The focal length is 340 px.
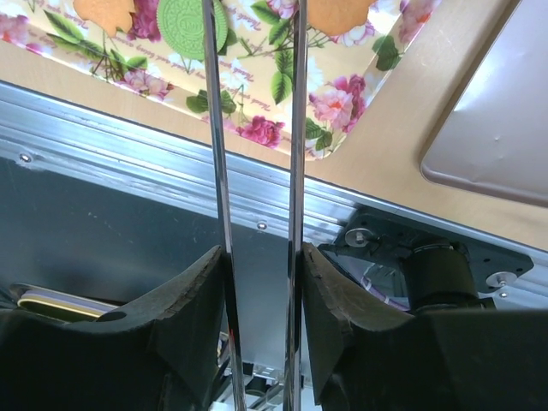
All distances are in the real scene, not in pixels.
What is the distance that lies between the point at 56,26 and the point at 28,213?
0.241 m

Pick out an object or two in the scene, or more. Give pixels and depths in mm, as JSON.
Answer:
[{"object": "green cookie", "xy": [190, 24], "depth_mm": 208}, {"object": "orange cookie", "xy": [338, 13], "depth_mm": 188}]

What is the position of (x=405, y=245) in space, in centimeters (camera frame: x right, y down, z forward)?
(13.3, 3.8, 34.4)

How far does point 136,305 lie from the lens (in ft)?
0.273

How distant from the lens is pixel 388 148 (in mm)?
268

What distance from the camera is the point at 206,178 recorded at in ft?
1.041

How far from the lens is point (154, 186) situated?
330 millimetres

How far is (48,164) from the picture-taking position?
0.322 metres

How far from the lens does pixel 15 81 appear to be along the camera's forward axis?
0.865ft

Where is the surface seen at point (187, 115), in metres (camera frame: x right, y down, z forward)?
(-0.070, -0.074, 0.269)

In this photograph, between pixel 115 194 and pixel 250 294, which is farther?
pixel 250 294

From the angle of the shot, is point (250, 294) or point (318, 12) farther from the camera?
point (250, 294)

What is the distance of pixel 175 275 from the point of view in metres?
0.445

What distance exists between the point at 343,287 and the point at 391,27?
0.179 meters

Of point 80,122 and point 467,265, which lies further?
point 467,265

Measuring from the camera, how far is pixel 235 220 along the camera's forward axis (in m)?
0.353

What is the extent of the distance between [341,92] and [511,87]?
11.0 cm

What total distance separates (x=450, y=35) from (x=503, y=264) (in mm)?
258
